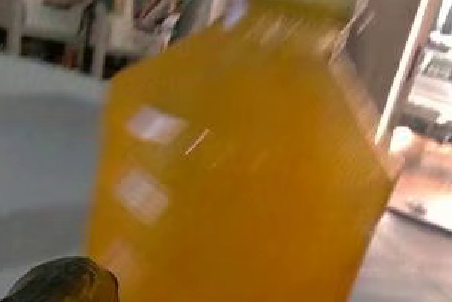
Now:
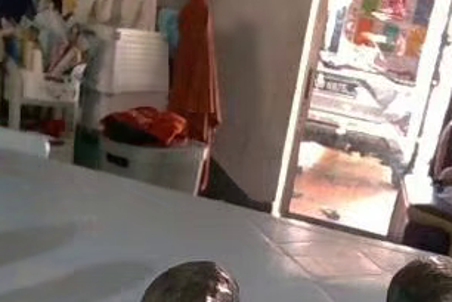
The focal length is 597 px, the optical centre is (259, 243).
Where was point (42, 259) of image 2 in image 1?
hidden
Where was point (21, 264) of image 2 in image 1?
hidden
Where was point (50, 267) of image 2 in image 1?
hidden
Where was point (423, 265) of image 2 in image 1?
on the gripper
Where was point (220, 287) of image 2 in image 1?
on the gripper
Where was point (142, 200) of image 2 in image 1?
hidden
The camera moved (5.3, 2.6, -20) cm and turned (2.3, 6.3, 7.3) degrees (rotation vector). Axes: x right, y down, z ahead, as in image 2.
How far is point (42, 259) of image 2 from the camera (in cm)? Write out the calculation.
Same point in image 1: hidden, so can't triangulate
Estimated depth ≈ 56.2 cm
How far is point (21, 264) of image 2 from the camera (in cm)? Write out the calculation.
Same point in image 1: hidden, so can't triangulate
Estimated depth ≈ 54.3 cm
